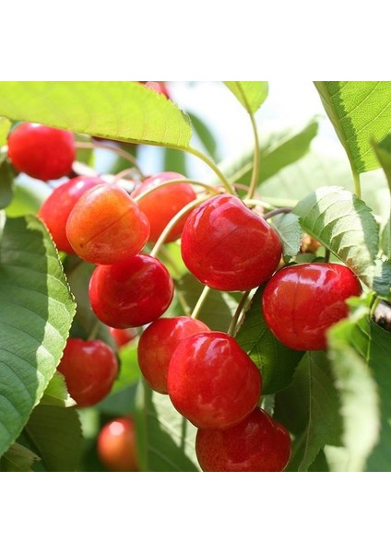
Give an estimate of the distance between the small unripe cherry at <107, 226> and the cherry stem at <176, 182>. Tell me briefly. -> Around 0.044 metres, point to point.
Using depth, how far is the green stem at <212, 168> from the ripe red cherry at <229, 245>? Answer in a sentence. -> I get 0.049 metres.
how far apart pixel <23, 358> and the cluster of cherries at <149, 294>
Tell me briefly. -> Estimated: 0.037 metres.
Is pixel <220, 369> more in the foreground than the cherry stem at <176, 182>? -> yes
